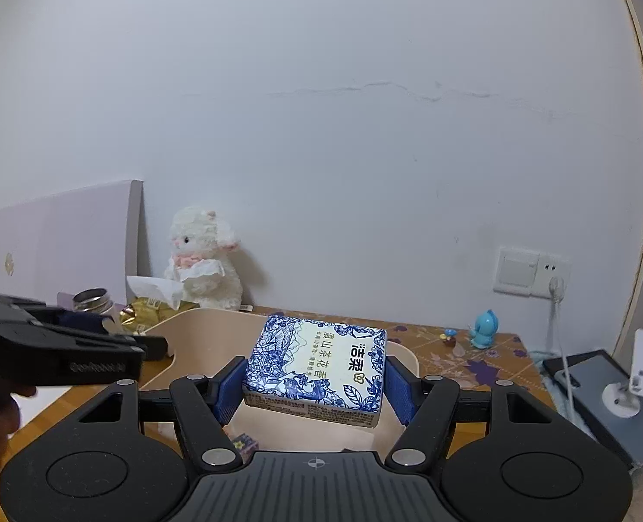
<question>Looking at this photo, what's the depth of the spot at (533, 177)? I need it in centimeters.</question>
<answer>That's 50.6 cm.</answer>
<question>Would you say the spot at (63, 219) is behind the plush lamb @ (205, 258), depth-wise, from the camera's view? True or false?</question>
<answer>True</answer>
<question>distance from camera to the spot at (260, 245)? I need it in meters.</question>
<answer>The spot at (260, 245) sits about 0.668 m away.</answer>
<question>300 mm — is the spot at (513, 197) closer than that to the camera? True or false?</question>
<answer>False</answer>
